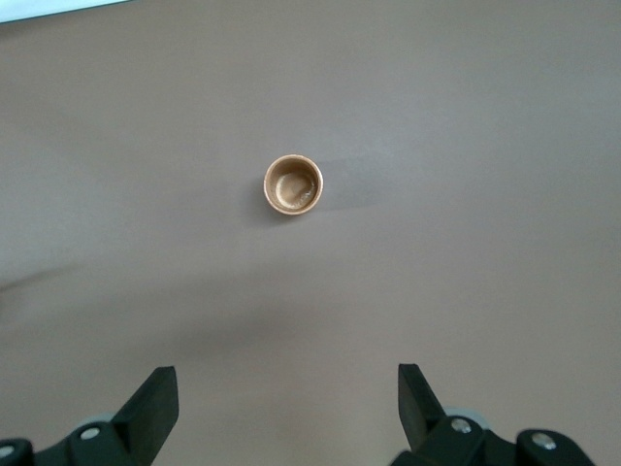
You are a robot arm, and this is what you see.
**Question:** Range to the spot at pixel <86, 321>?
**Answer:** approx. 25.4 in

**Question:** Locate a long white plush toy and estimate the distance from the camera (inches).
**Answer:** no long white plush toy in view

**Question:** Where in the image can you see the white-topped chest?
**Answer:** can't see any white-topped chest

